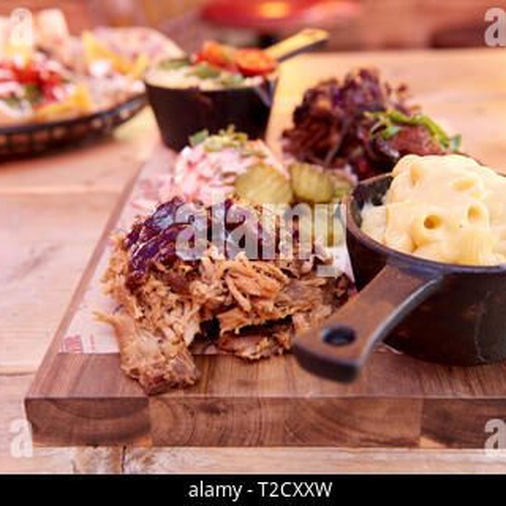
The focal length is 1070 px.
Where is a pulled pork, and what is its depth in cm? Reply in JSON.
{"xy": [209, 298], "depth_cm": 48.9}
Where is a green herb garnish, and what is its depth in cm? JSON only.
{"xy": [418, 119], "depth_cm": 65.6}
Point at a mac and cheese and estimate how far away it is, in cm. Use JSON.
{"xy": [467, 214], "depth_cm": 47.2}
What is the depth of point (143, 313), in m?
0.498
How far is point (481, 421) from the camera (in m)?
0.472
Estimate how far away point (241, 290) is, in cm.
49.3
